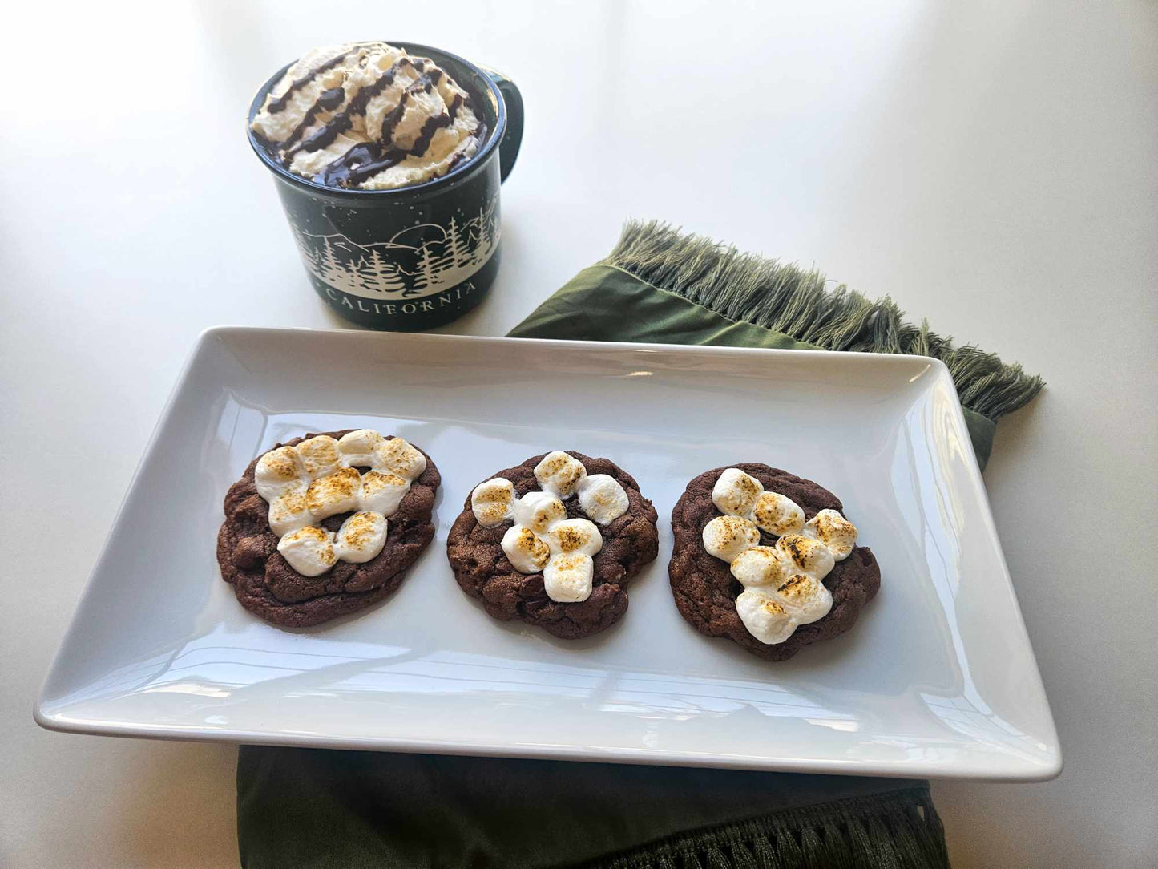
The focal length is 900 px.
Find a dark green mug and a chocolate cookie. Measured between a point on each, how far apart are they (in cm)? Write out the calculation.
Dark green mug: pixel (408, 223), depth ~ 35.5 cm
Chocolate cookie: pixel (344, 576), depth ~ 33.7 cm
Difference across the image ~ 13.8 cm
Depth difference = 35.5 - 33.7 = 1.8 cm
Straight-line distance = sqrt(difference across the image**2 + depth difference**2) = sqrt(13.8**2 + 1.8**2) = 13.9 cm
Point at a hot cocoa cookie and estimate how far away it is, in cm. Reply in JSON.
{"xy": [325, 524], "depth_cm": 34.9}
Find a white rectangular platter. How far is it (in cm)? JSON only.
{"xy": [522, 674], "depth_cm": 32.6}
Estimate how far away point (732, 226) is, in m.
0.49
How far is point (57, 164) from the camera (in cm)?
50.6
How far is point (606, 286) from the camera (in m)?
0.42
